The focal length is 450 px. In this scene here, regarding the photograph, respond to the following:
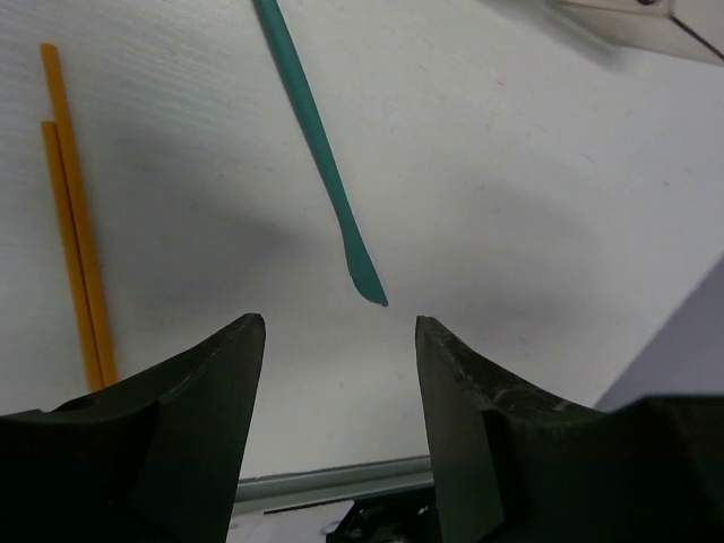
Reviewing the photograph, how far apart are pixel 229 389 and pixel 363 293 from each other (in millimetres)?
156

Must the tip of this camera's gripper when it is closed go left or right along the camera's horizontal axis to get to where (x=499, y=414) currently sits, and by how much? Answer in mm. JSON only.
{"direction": "right", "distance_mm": 27}

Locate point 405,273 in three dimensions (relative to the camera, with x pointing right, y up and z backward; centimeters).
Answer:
(3.1, 0.2, -26.8)

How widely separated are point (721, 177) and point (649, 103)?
5.96 inches

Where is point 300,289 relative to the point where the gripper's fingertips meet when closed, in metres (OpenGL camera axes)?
(-0.023, 0.010, -0.090)

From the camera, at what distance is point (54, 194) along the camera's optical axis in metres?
0.16

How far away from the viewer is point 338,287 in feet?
0.83

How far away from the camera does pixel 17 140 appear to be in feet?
0.49

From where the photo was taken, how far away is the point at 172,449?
79 millimetres

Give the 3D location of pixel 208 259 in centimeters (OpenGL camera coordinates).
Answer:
(-6.7, 0.8, -20.6)

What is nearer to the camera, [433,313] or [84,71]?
[84,71]

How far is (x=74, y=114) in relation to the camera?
15.3cm

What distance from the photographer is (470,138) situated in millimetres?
232

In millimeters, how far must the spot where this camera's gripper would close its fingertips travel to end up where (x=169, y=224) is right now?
92

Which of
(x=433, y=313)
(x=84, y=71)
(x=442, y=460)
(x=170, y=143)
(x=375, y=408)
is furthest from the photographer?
(x=375, y=408)

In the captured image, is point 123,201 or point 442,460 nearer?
point 442,460

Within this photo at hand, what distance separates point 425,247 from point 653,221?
0.23 meters

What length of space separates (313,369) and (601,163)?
0.23 meters

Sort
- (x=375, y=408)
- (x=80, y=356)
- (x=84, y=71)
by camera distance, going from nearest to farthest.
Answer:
(x=84, y=71) → (x=80, y=356) → (x=375, y=408)

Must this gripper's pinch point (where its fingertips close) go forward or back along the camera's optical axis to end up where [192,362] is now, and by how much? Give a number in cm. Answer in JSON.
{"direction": "back", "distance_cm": 5.0}

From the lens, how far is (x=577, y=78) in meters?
0.24

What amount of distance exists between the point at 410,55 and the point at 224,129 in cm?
8.7

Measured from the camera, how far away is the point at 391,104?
0.20m

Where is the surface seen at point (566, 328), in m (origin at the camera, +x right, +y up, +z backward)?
(0.191, -0.047, -0.396)

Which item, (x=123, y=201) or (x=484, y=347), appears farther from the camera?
(x=484, y=347)

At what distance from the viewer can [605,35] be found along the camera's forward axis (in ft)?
0.76

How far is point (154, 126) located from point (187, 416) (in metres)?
0.12
